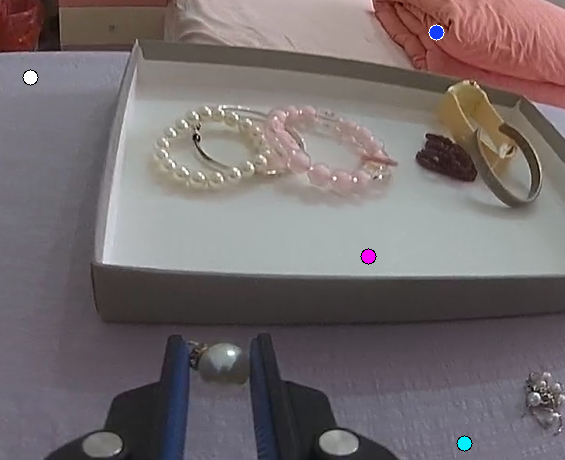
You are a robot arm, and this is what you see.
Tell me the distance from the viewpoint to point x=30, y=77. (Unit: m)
0.317 meters

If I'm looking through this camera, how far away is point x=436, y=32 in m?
1.160 meters

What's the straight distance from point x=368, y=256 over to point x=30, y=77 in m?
0.270 meters

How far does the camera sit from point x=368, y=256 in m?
0.248 meters

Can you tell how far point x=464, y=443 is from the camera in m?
0.181 meters

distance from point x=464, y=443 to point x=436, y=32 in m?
1.191 meters

